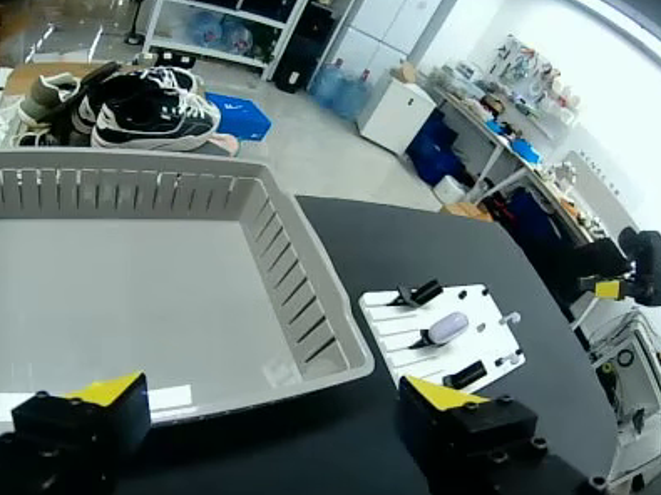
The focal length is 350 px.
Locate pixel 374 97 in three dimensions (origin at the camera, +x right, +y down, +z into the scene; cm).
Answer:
(41.7, -131.7, 292.7)

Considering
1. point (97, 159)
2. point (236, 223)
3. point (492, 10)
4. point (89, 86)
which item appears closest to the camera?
point (97, 159)

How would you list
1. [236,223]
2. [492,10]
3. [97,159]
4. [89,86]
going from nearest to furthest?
[97,159] → [236,223] → [89,86] → [492,10]

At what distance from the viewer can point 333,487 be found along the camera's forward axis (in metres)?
0.245

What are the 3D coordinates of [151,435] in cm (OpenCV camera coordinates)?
(-12.4, 13.7, 20.4)

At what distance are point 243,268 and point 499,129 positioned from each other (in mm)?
3187

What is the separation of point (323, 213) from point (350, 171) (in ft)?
6.596

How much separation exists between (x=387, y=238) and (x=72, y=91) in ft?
2.094

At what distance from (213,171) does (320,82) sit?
3.133m

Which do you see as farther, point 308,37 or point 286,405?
point 308,37

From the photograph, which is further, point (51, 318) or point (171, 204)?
point (171, 204)

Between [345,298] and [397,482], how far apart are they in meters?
0.185

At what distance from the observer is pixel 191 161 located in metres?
0.319

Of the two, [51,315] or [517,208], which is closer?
[51,315]

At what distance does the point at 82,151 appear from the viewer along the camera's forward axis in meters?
0.248

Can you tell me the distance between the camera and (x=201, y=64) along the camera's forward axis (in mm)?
2655

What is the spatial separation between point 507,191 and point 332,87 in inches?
73.77

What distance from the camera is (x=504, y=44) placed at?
121.74 inches

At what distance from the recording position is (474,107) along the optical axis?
303.1 cm

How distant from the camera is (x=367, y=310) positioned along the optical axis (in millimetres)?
401

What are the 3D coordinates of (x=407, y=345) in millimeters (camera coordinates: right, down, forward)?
(91, 112, 393)

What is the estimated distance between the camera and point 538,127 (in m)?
2.916

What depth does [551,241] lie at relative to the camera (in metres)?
2.061
